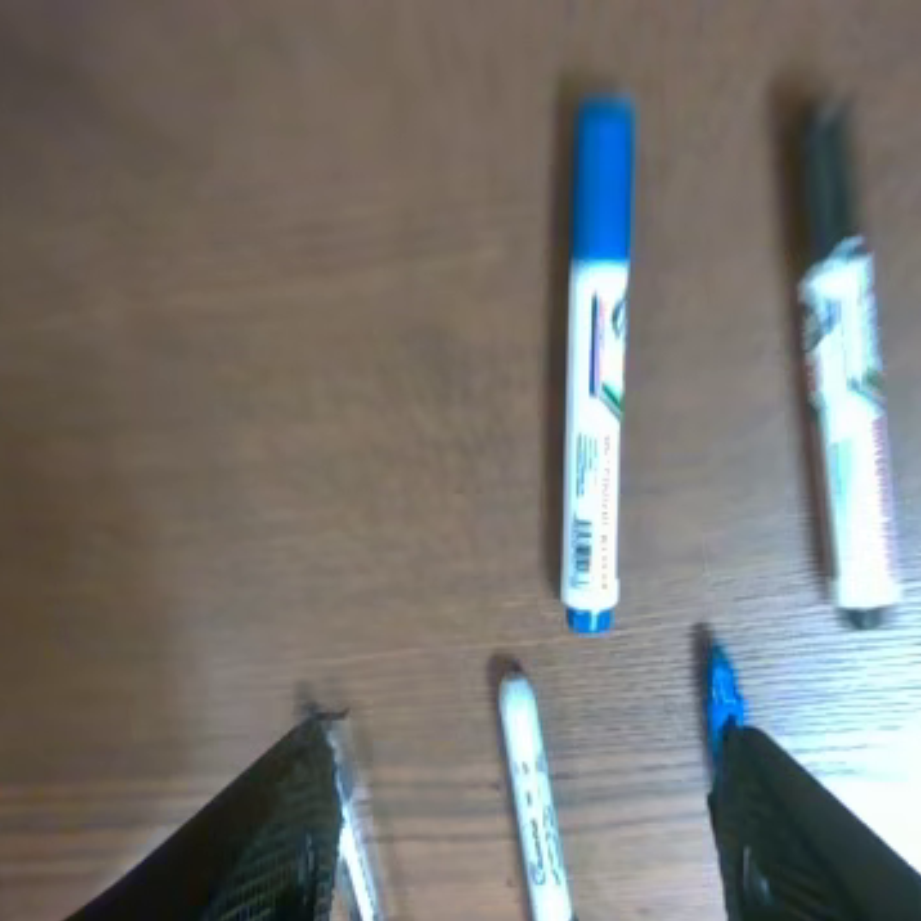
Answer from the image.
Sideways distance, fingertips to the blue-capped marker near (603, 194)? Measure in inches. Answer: 0.7 right
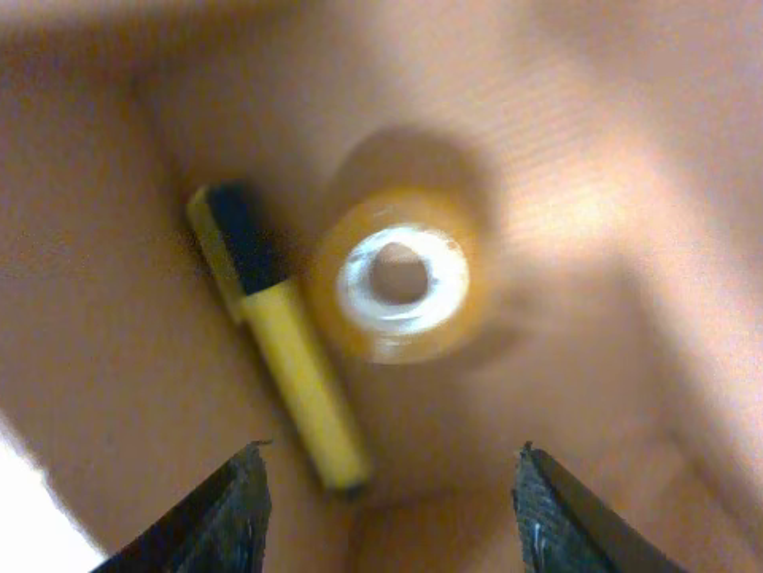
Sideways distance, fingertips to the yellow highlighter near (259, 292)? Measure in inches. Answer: 1.7 left
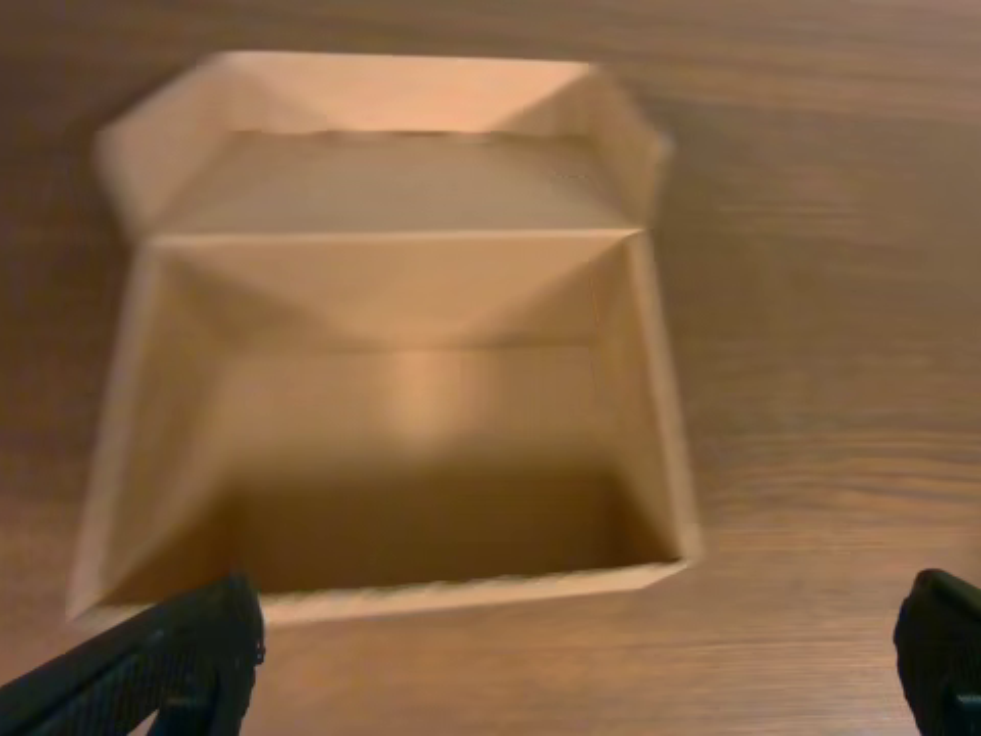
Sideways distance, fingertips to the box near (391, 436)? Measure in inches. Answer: 3.9 left
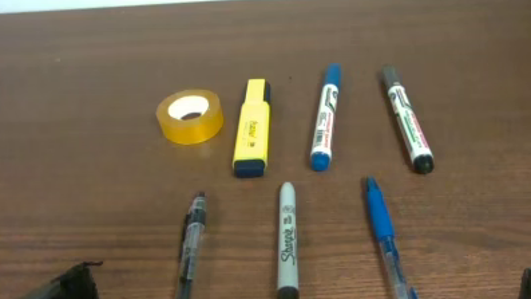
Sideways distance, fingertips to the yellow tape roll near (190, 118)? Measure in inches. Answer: 4.3 left
